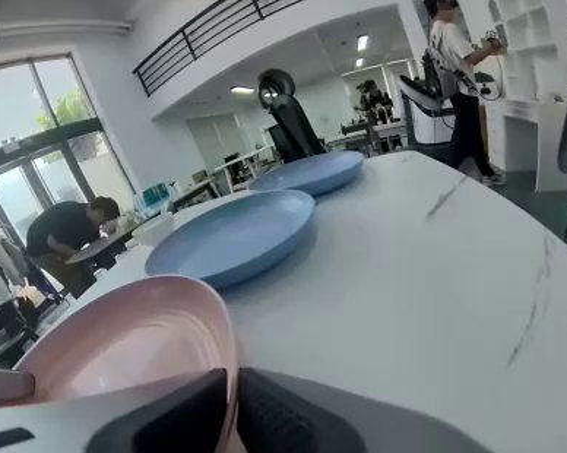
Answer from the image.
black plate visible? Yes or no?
No.

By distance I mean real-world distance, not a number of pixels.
Find the distance between point (59, 298) and point (44, 190).
184.5 cm.

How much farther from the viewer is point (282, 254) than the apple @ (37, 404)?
Apple not visible.

What's nearer the camera in this picture, point (202, 66) or point (212, 122)?
Point (202, 66).

Give the pixel coordinates of a blue plate.
(230, 235)

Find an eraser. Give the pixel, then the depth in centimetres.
Not in view.

